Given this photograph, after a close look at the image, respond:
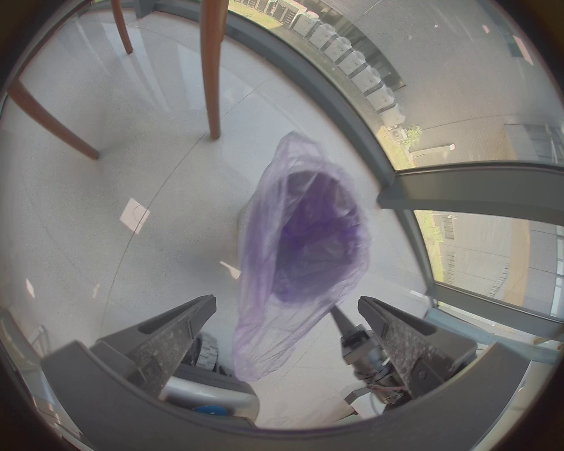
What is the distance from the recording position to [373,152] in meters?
0.506

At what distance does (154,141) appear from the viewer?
0.959ft

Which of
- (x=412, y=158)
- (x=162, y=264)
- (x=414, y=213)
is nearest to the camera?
(x=162, y=264)

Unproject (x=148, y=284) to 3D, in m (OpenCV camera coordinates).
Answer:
(-0.381, 0.166, 0.327)

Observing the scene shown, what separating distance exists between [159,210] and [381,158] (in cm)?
78.7

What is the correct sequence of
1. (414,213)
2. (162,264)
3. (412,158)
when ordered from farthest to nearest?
(414,213)
(412,158)
(162,264)

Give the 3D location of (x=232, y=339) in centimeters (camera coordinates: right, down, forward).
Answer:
(-17.4, 39.4, 43.9)

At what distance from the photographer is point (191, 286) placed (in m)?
0.377

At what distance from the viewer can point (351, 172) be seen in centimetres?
53.7

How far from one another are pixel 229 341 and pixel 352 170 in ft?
2.529

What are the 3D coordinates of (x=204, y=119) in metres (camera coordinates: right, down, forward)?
(-0.214, -0.290, 0.333)

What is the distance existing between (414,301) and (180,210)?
179.9 centimetres

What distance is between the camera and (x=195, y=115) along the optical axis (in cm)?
32.2

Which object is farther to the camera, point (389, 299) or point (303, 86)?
point (389, 299)

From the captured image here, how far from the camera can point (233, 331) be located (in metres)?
0.441

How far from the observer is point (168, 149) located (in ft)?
1.023

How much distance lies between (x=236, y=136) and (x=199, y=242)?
0.998 feet

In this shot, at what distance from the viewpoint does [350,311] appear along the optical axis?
0.648 m

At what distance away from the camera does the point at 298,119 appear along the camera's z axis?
429 millimetres

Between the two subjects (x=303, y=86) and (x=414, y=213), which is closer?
(x=303, y=86)

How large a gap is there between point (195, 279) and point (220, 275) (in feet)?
0.241

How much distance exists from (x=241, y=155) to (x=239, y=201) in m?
0.128
